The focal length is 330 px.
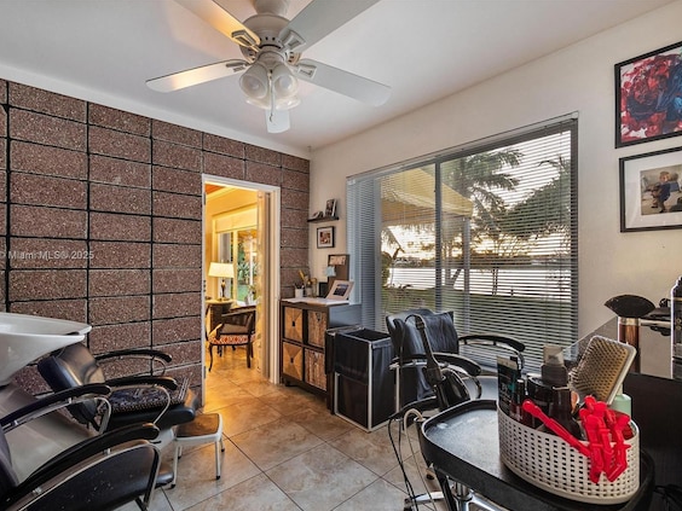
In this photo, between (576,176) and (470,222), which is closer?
(576,176)

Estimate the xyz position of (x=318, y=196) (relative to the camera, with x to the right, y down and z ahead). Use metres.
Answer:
(-0.27, -0.70, 3.84)

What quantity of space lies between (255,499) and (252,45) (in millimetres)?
2383

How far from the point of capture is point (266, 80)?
1.57m

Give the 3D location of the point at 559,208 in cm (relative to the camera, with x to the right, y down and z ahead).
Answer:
(139, -30, 215)

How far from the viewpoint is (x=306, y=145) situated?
148 inches

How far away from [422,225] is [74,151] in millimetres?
2857

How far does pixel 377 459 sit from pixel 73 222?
2808 mm

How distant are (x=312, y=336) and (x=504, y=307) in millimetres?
1721

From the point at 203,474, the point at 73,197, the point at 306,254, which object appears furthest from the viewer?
the point at 306,254

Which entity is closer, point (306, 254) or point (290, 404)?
point (290, 404)

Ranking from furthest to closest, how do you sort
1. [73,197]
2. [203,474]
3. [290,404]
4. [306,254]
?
[306,254], [290,404], [73,197], [203,474]

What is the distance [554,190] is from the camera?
2.17 meters

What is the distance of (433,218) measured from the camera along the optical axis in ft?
9.36

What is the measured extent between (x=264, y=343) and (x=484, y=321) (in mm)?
2377

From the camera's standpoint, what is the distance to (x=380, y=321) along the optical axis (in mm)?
3318

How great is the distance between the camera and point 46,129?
2.27m

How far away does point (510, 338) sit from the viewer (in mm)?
2182

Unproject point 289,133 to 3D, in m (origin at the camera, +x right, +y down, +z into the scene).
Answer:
(-0.54, -1.27, 3.36)

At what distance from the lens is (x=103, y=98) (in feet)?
8.18

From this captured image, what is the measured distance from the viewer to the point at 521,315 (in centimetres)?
230

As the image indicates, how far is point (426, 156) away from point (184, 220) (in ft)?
7.35

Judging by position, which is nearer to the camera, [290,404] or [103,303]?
[103,303]
